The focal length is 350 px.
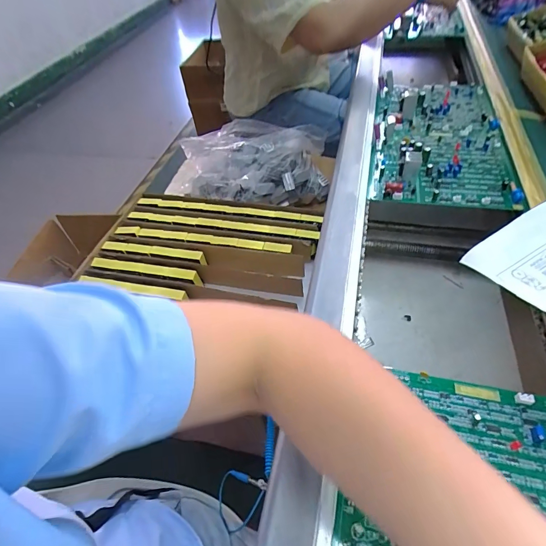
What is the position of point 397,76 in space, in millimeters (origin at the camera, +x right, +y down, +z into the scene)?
(388, -609, 1097)

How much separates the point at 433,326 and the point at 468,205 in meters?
0.16

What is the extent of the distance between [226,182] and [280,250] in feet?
0.87

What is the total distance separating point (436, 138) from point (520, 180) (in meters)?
0.15

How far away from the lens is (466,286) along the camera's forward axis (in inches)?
19.14

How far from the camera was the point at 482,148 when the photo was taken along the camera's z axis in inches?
20.59

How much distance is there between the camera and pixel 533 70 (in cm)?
59.0

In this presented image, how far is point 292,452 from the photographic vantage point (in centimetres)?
26.0

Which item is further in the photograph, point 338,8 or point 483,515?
point 338,8

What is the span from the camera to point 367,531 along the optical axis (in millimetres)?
236

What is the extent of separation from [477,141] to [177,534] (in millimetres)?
640

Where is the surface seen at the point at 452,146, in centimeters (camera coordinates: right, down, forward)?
(27.3, -19.2, 53.6)

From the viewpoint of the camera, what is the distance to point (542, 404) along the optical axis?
0.28 m

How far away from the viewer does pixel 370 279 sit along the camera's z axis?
51.0 centimetres

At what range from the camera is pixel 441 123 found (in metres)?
0.58

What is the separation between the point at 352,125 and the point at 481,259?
0.34 m

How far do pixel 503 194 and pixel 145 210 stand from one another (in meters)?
0.56

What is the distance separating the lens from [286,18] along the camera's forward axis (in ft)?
2.34

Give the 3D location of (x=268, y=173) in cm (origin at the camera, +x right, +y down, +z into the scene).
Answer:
(-0.9, -20.4, 72.5)

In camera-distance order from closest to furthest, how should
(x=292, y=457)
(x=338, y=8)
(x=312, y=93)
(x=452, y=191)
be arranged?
(x=292, y=457)
(x=452, y=191)
(x=338, y=8)
(x=312, y=93)

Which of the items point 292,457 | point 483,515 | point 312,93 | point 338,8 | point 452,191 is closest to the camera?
point 483,515

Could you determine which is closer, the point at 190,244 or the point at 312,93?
the point at 190,244

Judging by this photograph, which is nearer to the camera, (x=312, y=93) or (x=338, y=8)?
(x=338, y=8)
